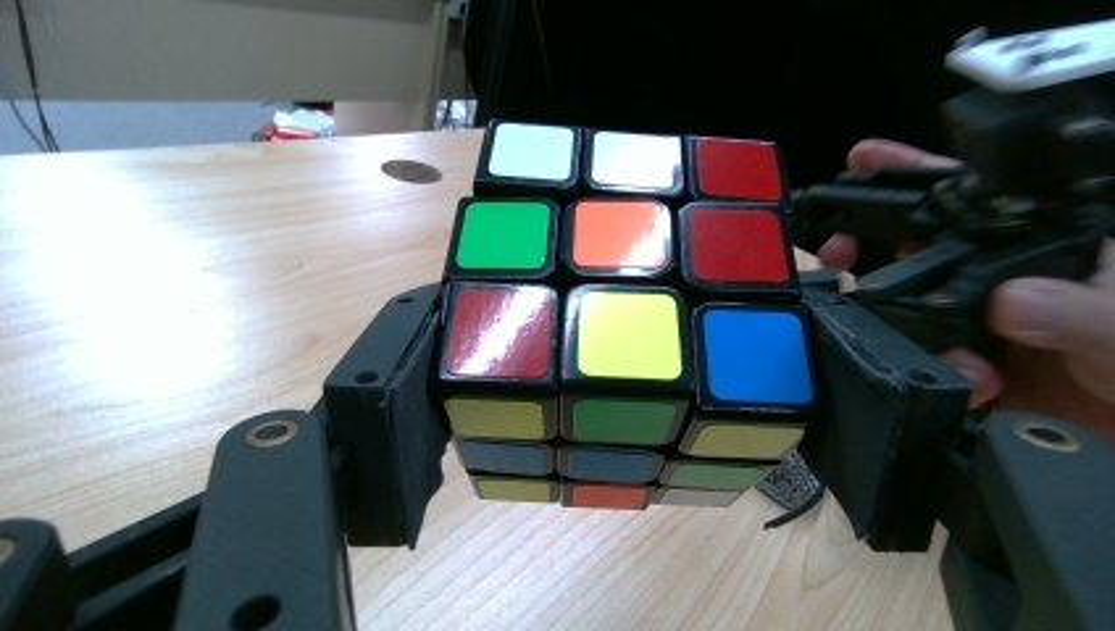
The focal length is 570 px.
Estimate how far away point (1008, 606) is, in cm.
5.9
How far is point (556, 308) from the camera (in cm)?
9.1
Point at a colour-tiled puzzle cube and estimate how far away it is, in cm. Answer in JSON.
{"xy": [624, 390], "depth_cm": 8.4}
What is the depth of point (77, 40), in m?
1.15
